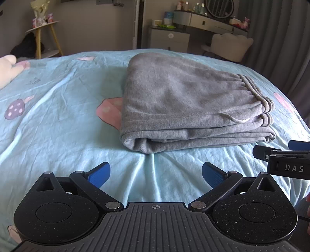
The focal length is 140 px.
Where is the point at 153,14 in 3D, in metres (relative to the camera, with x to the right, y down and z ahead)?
(-0.030, -1.309, 1.305)

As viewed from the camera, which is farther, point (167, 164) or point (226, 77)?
point (226, 77)

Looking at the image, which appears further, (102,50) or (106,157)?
(102,50)

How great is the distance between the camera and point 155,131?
0.623ft

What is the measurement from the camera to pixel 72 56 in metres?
0.468

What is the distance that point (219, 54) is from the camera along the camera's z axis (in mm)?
1241

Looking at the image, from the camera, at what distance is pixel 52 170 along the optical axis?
163mm

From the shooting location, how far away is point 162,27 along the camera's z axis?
1289mm

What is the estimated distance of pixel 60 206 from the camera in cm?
5.2

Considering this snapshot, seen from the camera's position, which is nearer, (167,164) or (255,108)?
(167,164)

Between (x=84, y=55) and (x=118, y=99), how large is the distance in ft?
1.131

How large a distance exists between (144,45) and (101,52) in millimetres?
1107

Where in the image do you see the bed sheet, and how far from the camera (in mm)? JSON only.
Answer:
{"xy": [58, 125], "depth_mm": 221}

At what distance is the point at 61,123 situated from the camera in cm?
22.6

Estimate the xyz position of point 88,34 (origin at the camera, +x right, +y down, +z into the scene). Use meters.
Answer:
(-0.849, -1.172, 1.400)

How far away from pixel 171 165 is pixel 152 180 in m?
0.036

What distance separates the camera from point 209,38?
1362mm

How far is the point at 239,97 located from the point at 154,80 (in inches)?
6.94
